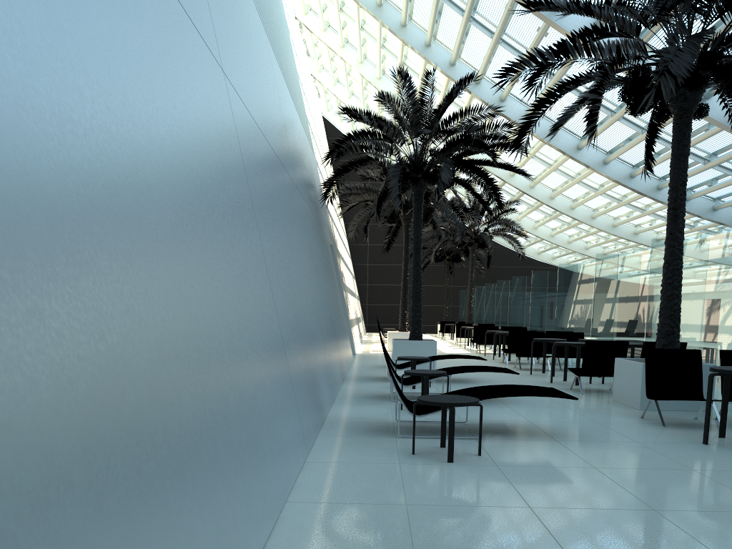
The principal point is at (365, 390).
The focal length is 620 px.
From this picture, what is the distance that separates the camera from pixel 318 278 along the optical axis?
34.5ft

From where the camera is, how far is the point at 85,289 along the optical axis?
186cm

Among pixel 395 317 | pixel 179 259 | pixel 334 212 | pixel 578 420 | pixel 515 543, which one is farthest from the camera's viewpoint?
pixel 395 317

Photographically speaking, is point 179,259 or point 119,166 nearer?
point 119,166

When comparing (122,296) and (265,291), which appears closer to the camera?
(122,296)

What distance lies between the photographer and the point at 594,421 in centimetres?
757

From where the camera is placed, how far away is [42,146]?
1773 millimetres

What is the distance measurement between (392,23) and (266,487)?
779 inches

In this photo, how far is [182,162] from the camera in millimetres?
3263

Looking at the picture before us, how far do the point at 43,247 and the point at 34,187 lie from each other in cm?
17

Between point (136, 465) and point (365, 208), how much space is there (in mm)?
18739

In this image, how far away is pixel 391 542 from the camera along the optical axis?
136 inches

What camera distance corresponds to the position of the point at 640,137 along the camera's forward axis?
17054 millimetres

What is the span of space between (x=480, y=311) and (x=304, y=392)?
25.9 meters

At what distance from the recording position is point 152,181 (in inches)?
106

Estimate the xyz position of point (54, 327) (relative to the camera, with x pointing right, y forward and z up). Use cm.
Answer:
(-82, 164, 17)

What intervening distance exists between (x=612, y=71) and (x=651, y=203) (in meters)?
16.7

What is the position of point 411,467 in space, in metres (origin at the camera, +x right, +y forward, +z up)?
(0.37, 5.14, -0.64)

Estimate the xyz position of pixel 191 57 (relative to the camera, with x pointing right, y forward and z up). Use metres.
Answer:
(-1.12, 3.99, 2.13)

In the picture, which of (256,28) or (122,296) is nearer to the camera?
(122,296)

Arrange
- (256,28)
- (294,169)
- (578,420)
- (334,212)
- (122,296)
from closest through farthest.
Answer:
(122,296) → (578,420) → (256,28) → (294,169) → (334,212)

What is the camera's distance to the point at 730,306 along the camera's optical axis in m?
9.41

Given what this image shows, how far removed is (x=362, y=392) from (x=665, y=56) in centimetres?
590
